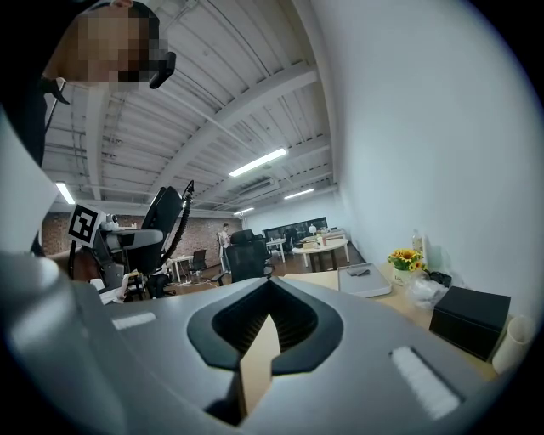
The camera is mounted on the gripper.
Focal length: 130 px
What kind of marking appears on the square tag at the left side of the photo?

A black-and-white fiducial pattern

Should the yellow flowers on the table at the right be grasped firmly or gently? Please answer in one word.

Gently

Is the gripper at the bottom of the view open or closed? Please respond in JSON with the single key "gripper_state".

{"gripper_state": "open"}

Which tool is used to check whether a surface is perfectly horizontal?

A spirit level

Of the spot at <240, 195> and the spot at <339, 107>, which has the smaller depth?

The spot at <339, 107>.

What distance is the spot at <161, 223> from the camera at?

0.7 feet.

